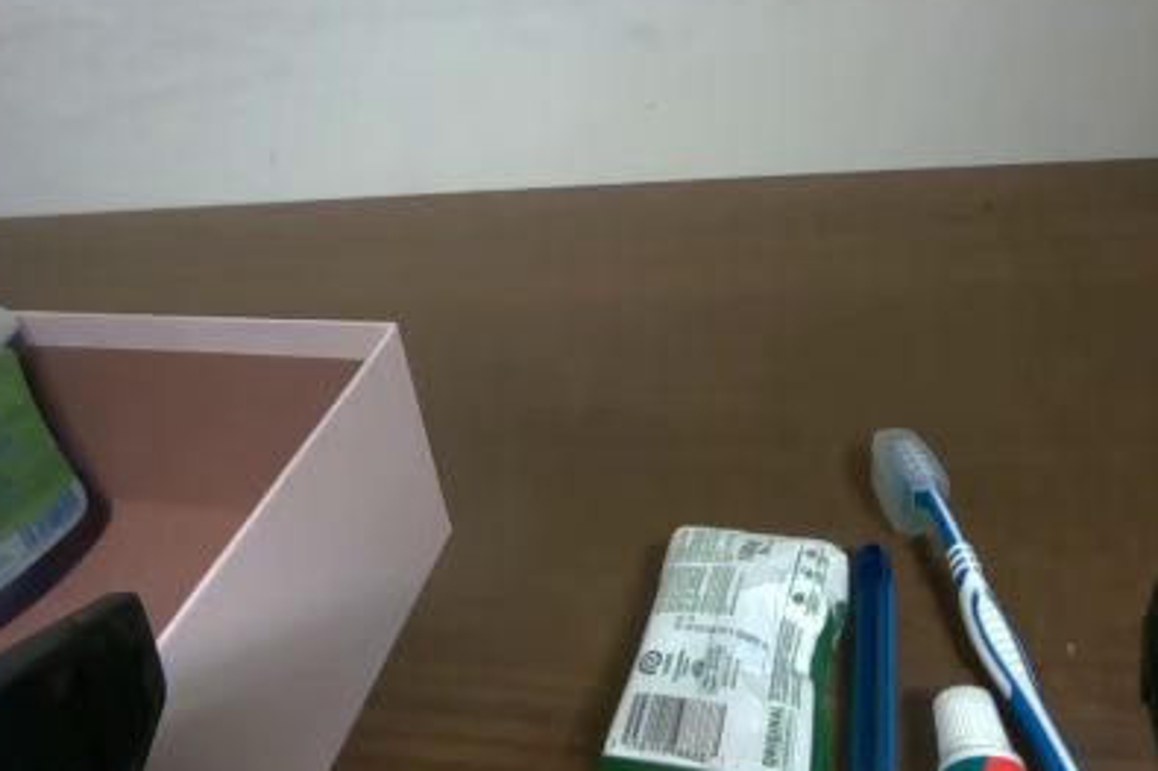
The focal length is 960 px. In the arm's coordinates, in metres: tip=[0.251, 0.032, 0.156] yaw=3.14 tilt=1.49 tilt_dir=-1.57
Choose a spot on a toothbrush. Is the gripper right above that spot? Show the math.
Toothbrush: pixel (910, 479)
Where the gripper would land: below the image
Gap right in the image ≈ 0.087 m
Gap up in the image ≈ 0.187 m
Image right, in the arm's axes = (cos(yaw), sin(yaw)) = (cos(3.14), sin(3.14)) = (-1.000, 0.002)
Image up, in the arm's axes = (-sin(yaw), cos(yaw)) = (-0.002, -1.000)
Move = gap right · image right + gap up · image up = 0.087 · (-1.000, 0.002) + 0.187 · (-0.002, -1.000) = (-0.087, -0.187) m
Target = tip + move = (0.251, 0.032) + (-0.087, -0.187) = (0.164, -0.155) m
Distance to move = √((-0.087)² + (-0.187)²) = 0.206 m
Lined up (within 0.02 m)? 0.206 ≥ 0.02, so no
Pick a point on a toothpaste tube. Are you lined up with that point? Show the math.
Toothpaste tube: pixel (983, 769)
Where the gripper would land: below the image
Gap right in the image ≈ 0.075 m
Gap up in the image ≈ 0.078 m
Image right, in the arm's axes = (cos(yaw), sin(yaw)) = (cos(3.14), sin(3.14)) = (-1.000, 0.002)
Image up, in the arm's axes = (-sin(yaw), cos(yaw)) = (-0.002, -1.000)
Move = gap right · image right + gap up · image up = 0.075 · (-1.000, 0.002) + 0.078 · (-0.002, -1.000) = (-0.075, -0.078) m
Target = tip + move = (0.251, 0.032) + (-0.075, -0.078) = (0.176, -0.046) m
Distance to move = √((-0.075)² + (-0.078)²) = 0.108 m
Lined up (within 0.02 m)? 0.108 ≥ 0.02, so no
